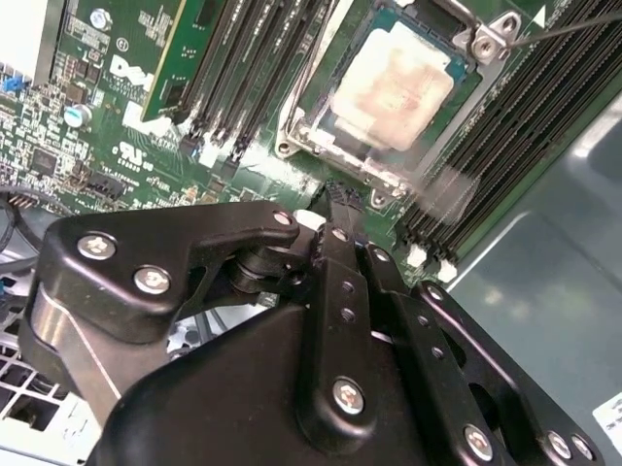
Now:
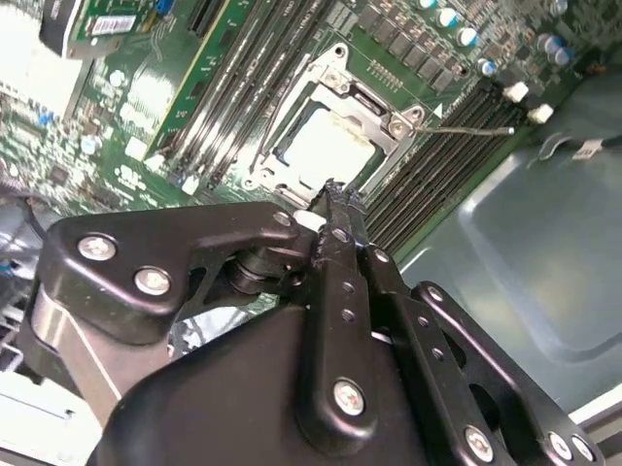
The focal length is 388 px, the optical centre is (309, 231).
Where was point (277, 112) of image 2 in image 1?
[318, 44]
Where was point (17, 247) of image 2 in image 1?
[8, 258]
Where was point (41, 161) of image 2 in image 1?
[19, 146]
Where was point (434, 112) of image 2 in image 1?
[534, 19]
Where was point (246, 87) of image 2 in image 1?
[273, 11]
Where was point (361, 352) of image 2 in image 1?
on the gripper
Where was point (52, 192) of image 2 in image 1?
[39, 186]
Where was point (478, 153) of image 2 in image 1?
[599, 71]
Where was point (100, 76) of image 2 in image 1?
[78, 18]
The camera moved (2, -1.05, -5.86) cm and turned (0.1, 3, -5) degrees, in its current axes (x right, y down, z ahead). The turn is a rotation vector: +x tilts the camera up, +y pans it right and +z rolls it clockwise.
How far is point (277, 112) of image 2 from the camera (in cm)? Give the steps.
Match in image 1: (318, 44)
Lens distortion: small
Without the rotation = (318, 44) rotated by (-0.1, -3, 5) degrees = (314, 46)
Disparity in y = 46 - 112 = -66 px
Pixels from centre = 46 - 231 = -185 px
Depth = (focal length * move down - pixels from centre * move ahead) / disparity = (388 * (-1.05) - (-185) * (-5.86)) / (-66) = (-407.4 - 1084.1) / (-66) = -1491.5 / (-66) = 22.6 cm
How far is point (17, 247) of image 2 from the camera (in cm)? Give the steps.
Match in image 1: (8, 258)
Lens distortion: small
Without the rotation = (8, 258) rotated by (-0.1, -3, 5) degrees = (-27, 231)
Disparity in x = -27 - 17 = -44 px
Pixels from centre = -27 - 309 = -336 px
Depth = (focal length * move right - pixels from centre * move ahead) / disparity = (388 * 2 - (-336) * (-5.86)) / (-44) = (776 - 1968.96) / (-44) = -1192.96 / (-44) = 27.1 cm
